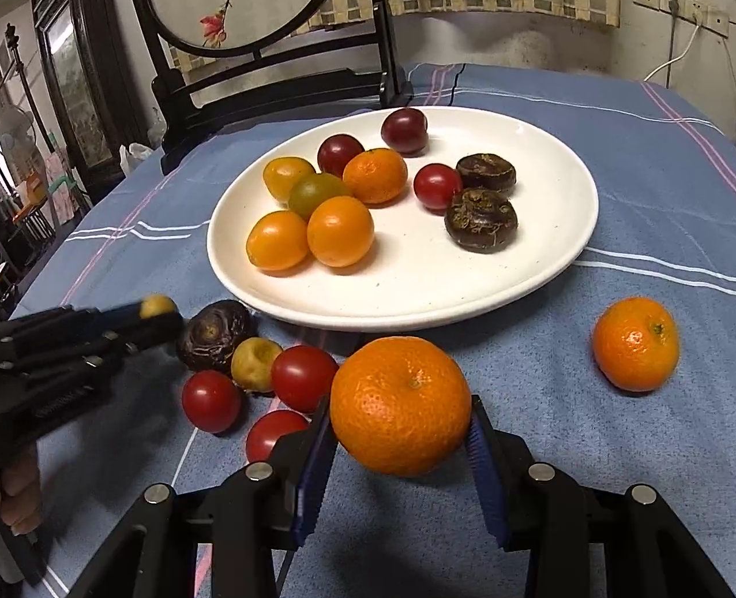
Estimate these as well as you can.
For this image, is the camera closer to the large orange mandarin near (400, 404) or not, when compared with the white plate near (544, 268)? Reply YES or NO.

YES.

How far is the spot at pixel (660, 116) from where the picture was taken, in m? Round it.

0.30 meters.

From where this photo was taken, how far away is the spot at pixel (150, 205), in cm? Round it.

37 centimeters.

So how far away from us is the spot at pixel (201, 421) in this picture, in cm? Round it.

14 centimeters.

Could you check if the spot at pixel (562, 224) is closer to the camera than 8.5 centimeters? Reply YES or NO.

NO.

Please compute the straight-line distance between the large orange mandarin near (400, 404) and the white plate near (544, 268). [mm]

91 millimeters.

